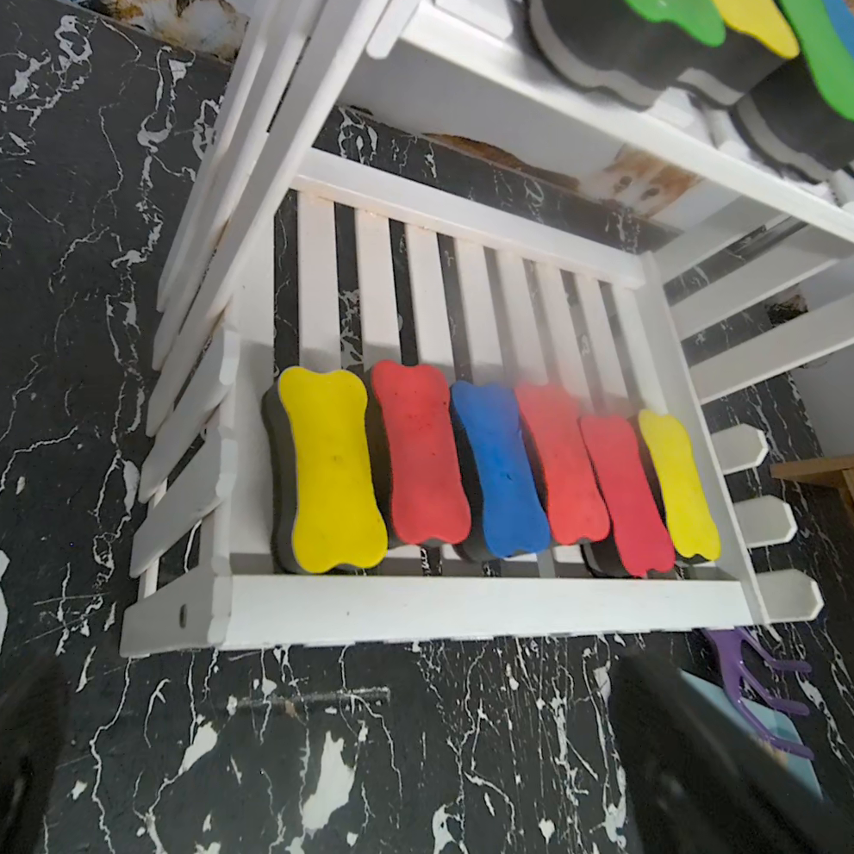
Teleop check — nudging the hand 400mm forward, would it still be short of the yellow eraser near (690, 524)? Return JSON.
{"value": false}
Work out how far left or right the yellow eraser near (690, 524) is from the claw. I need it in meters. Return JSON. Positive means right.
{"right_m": 0.172}
